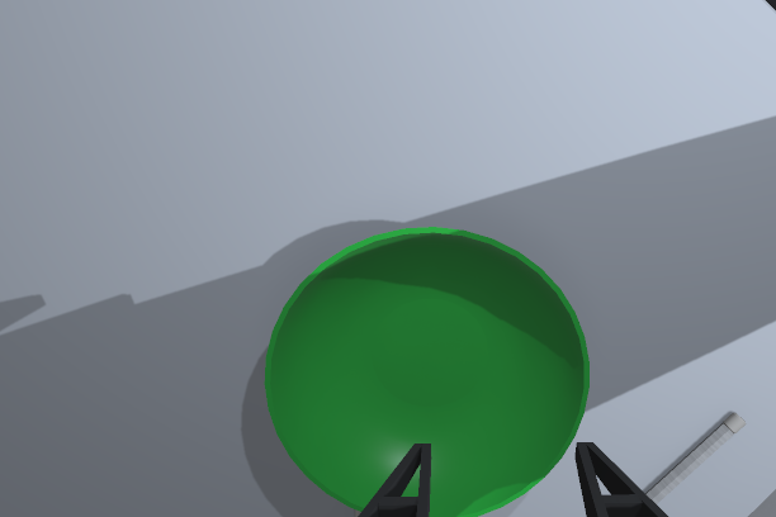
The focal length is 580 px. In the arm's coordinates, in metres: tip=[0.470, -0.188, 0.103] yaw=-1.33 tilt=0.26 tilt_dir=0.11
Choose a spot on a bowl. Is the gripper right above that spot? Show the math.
Bowl: pixel (427, 370)
Spot straight below the gripper: (459, 241)
Gap right in the picture ≈ -0.017 m
Gap up in the picture ≈ -0.087 m
Picture right, in the arm's axes = (cos(yaw), sin(yaw)) = (cos(-1.33), sin(-1.33)) = (0.238, -0.971)
Picture up, in the arm's axes = (-sin(yaw), cos(yaw)) = (0.971, 0.238)
Move = gap right * picture right + gap up * picture up = -0.017 * (0.238, -0.971) + (-0.087) * (0.971, 0.238) = (-0.089, -0.004) m
Goal = tip + move = (0.470, -0.188) + (-0.089, -0.004) = (0.381, -0.192) m
Distance to move = sqrt((-0.089)^2 + (-0.004)^2) = 0.089 m
Lined up (within 0.02 m)? 0.089 >= 0.02, so no
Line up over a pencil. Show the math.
Pencil: pixel (696, 458)
Spot straight below the gripper: (459, 241)
Gap right in the picture ≈ 0.156 m
Gap up in the picture ≈ -0.149 m
Picture right, in the arm's axes = (cos(yaw), sin(yaw)) = (cos(-1.33), sin(-1.33)) = (0.238, -0.971)
Picture up, in the arm's axes = (-sin(yaw), cos(yaw)) = (0.971, 0.238)
Move = gap right * picture right + gap up * picture up = 0.156 * (0.238, -0.971) + (-0.149) * (0.971, 0.238) = (-0.108, -0.187) m
Goal = tip + move = (0.470, -0.188) + (-0.108, -0.187) = (0.362, -0.375) m
Distance to move = sqrt((-0.108)^2 + (-0.187)^2) = 0.216 m
Lined up before moving (within 0.02 m)? 0.216 >= 0.02, so no
